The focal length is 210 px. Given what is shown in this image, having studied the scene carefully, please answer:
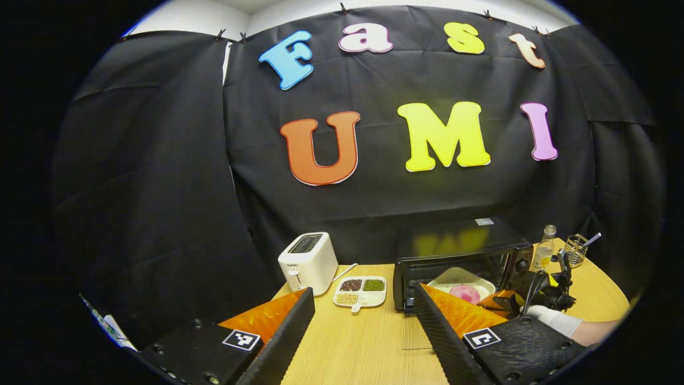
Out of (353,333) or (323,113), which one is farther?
(323,113)

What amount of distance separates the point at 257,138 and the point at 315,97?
279 millimetres

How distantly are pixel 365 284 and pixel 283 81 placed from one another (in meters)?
0.876

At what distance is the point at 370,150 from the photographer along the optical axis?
0.707 meters

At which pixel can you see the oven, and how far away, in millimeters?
[459,260], 345 millimeters

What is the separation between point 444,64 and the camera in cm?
60.2

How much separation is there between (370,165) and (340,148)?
126 millimetres

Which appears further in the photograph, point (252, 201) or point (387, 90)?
point (252, 201)

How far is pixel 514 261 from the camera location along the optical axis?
30.5 cm

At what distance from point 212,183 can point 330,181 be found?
1.439 feet

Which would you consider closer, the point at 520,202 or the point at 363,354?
the point at 363,354

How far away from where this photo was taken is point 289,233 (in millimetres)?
792

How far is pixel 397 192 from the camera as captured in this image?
0.700m

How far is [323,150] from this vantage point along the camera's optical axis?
73.1 centimetres

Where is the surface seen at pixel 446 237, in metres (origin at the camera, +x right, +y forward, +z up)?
(0.246, 0.439, -0.122)

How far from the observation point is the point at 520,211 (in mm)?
589

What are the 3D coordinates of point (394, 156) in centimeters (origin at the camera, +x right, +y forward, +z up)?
(17.7, 69.2, 14.3)

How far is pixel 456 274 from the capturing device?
0.424m

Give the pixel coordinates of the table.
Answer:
(355, 367)
